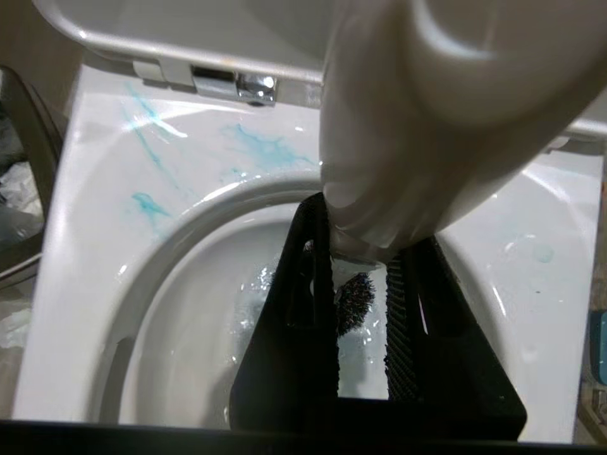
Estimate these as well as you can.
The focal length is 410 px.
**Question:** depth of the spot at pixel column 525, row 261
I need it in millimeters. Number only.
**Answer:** 287

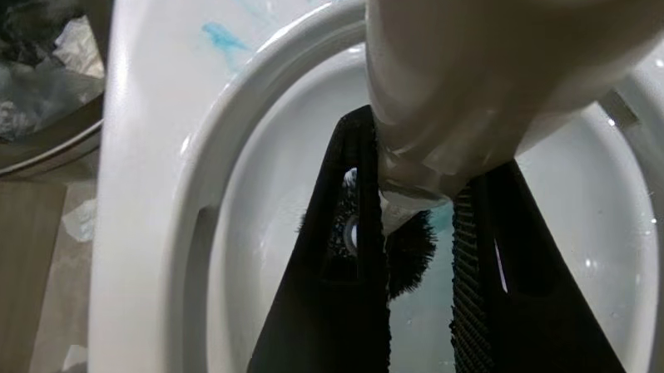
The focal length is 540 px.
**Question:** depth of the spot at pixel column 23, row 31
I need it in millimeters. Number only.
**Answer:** 564

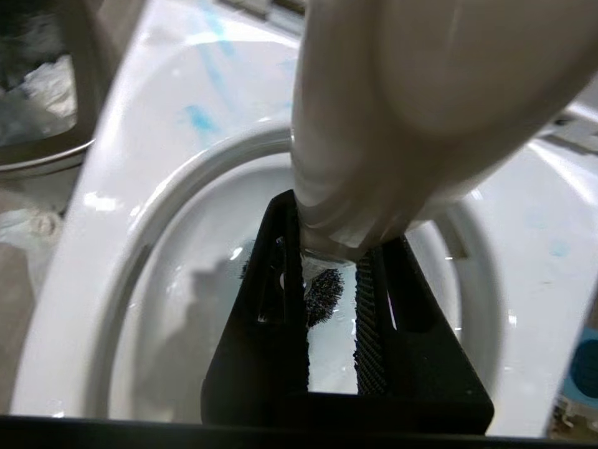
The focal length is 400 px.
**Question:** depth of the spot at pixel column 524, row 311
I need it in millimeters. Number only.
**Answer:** 300

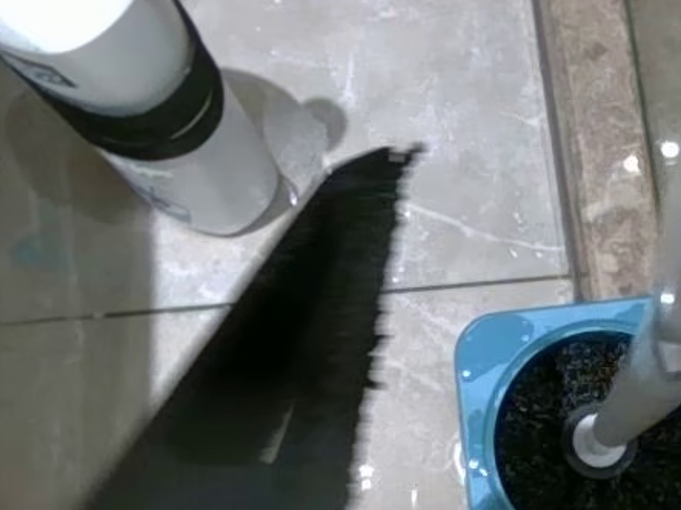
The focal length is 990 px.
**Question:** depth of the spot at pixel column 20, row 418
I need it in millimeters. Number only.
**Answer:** 542

